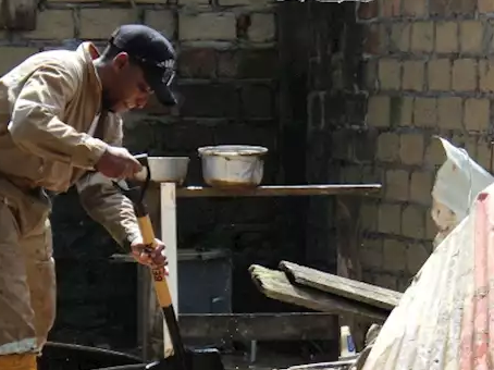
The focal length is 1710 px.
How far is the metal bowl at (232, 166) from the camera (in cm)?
903.9
